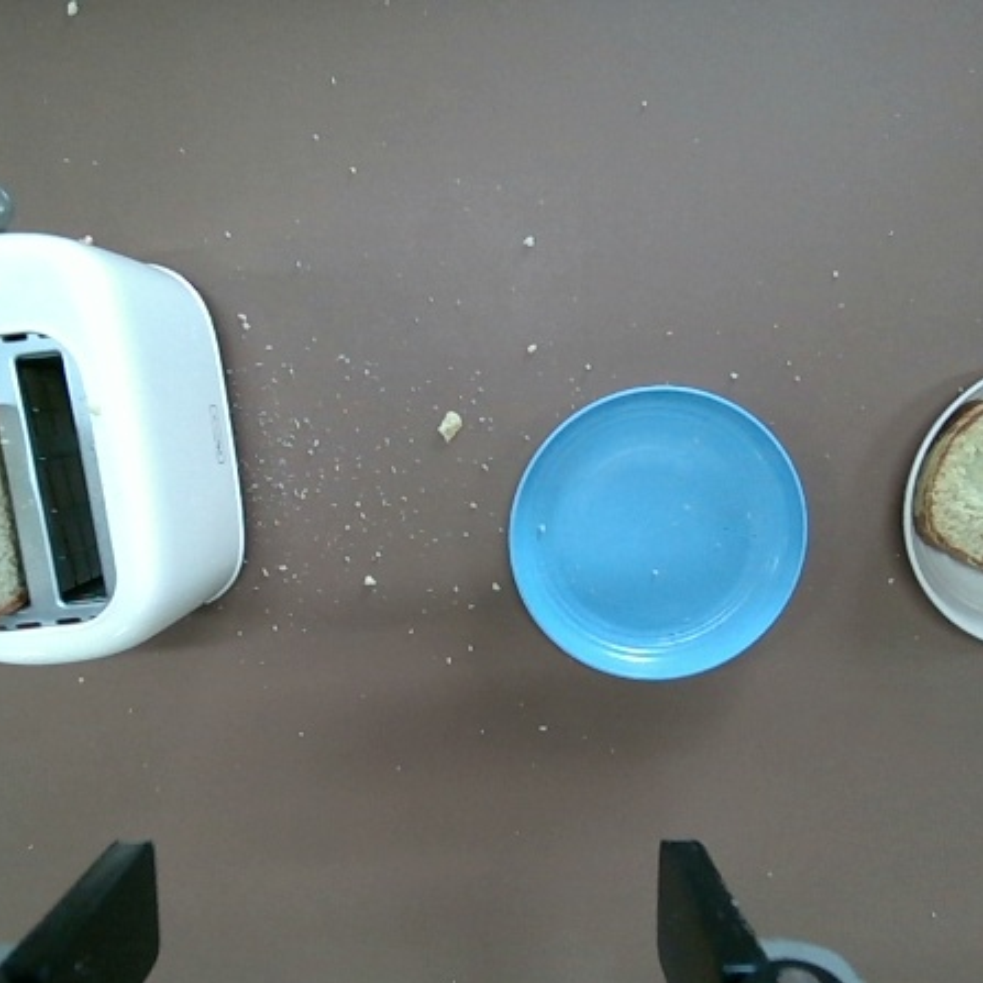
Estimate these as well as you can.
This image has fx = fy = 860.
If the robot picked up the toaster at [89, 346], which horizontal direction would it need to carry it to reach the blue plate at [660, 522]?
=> right
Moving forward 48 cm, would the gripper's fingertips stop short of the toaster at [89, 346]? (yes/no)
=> no
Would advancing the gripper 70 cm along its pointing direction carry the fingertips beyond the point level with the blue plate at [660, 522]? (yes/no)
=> yes
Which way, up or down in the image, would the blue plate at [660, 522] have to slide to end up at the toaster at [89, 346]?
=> up
